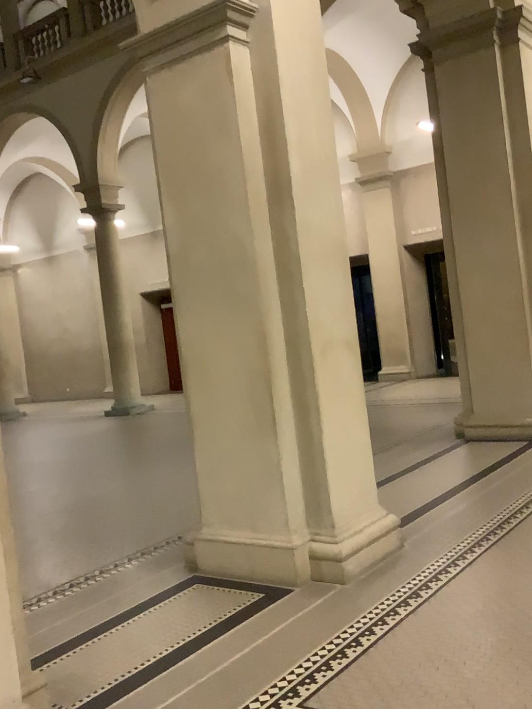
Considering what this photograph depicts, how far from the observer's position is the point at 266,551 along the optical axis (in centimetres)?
442

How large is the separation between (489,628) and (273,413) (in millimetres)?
1592

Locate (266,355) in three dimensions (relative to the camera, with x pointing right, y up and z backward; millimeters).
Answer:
(2, -2, -4367)

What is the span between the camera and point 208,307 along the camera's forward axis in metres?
4.50

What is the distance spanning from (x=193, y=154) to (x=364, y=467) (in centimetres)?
211

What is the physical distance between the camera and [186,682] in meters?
3.20

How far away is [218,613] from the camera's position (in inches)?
156

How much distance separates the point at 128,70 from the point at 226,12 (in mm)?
757

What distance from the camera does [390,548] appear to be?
4.64 metres

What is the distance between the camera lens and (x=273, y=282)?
171 inches

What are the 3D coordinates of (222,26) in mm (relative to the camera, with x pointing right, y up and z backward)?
(-242, 1836, -4318)

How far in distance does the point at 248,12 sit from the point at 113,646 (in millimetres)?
3422

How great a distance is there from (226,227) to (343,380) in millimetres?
1136

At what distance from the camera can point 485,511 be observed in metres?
5.06

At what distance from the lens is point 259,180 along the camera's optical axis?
14.2 ft

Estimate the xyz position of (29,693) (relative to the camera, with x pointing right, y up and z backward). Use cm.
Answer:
(-92, -133, -302)

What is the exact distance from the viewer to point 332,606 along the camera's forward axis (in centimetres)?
389

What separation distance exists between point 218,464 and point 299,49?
8.09 feet
